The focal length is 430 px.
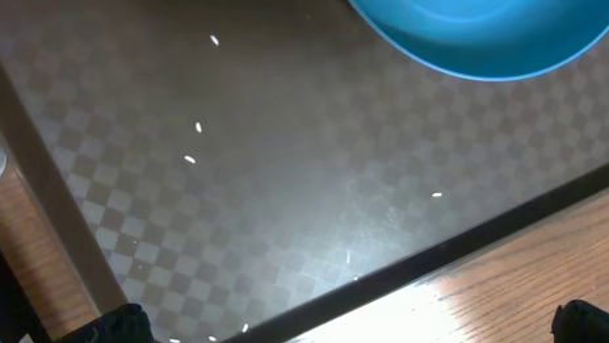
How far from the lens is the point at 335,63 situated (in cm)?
26.6

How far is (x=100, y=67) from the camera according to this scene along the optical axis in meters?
0.258

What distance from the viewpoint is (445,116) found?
0.899 feet

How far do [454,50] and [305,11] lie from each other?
96mm

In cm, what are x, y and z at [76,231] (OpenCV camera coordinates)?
(-13.5, 3.6, 26.9)

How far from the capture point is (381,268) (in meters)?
0.283

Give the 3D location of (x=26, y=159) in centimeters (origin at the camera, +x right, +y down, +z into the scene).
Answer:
(-15.8, -0.7, 26.1)

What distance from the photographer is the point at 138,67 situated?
259mm

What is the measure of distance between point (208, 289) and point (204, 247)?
28 millimetres

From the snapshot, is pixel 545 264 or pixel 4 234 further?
pixel 545 264

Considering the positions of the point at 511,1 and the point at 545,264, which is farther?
the point at 545,264

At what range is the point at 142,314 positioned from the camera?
0.102 meters

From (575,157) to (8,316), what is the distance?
36.4 centimetres

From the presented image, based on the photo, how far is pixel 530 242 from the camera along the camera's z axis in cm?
29.2

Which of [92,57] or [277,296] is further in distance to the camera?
[277,296]

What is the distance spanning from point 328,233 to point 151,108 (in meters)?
0.132

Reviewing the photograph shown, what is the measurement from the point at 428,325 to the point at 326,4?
0.741 feet

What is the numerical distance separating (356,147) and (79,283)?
185 mm

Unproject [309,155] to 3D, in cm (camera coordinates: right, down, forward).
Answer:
(0.4, -1.0, 27.1)

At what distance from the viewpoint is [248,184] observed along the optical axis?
0.271 meters

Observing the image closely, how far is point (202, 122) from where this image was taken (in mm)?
265
